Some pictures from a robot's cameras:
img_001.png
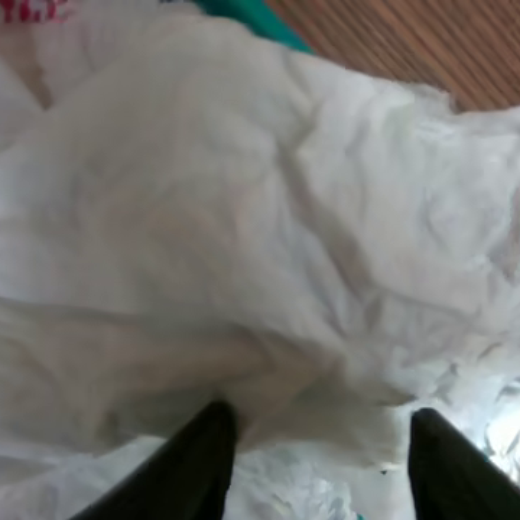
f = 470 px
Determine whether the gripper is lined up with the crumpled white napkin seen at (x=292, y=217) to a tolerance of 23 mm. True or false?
False
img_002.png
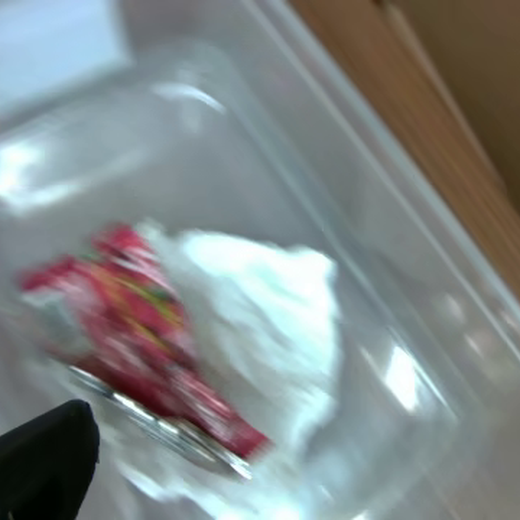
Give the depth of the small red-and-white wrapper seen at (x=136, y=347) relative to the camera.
217 mm, roughly.
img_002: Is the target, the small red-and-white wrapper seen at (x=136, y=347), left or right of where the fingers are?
Left, no doubt.
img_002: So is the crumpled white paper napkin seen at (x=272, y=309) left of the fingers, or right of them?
Left, that's it.
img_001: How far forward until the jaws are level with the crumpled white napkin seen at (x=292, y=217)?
Looks like 23 mm.
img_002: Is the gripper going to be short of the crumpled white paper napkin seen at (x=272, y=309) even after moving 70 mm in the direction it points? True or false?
True
